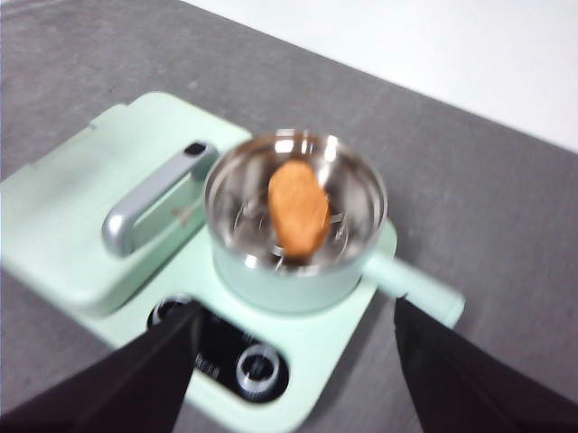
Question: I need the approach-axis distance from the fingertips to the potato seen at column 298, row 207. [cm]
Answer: approx. 21.3 centimetres

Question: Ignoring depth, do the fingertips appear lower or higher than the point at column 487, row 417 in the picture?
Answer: higher

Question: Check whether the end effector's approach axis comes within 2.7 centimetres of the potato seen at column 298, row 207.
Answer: no

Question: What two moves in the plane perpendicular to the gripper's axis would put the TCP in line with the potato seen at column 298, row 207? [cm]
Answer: right: 0.1 centimetres and down: 4.4 centimetres

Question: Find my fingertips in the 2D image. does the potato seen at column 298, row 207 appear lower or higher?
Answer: higher

